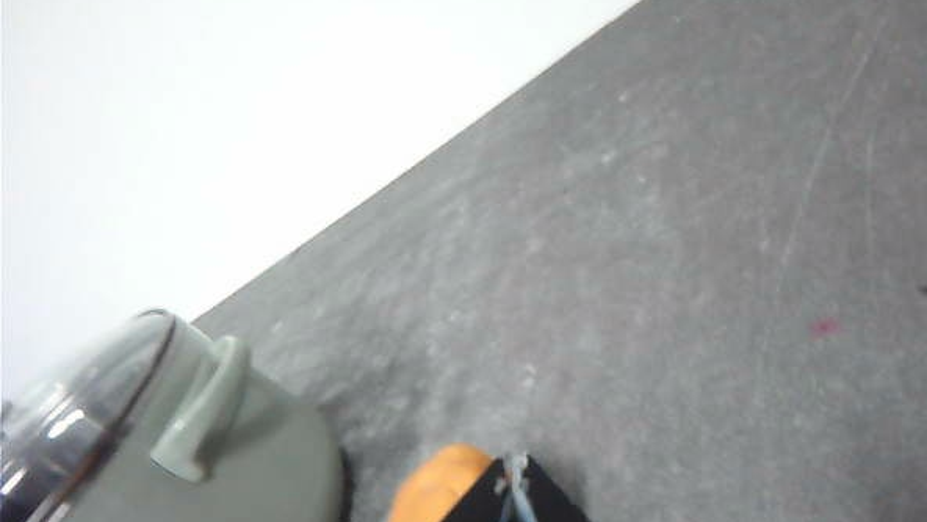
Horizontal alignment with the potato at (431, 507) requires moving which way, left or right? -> left
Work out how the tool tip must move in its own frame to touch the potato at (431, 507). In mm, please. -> left by 29 mm, down by 73 mm, forward by 96 mm
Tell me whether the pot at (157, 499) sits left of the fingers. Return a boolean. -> true
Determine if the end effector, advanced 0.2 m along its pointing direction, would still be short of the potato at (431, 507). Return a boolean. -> false
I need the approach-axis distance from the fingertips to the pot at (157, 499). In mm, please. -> approx. 145 mm
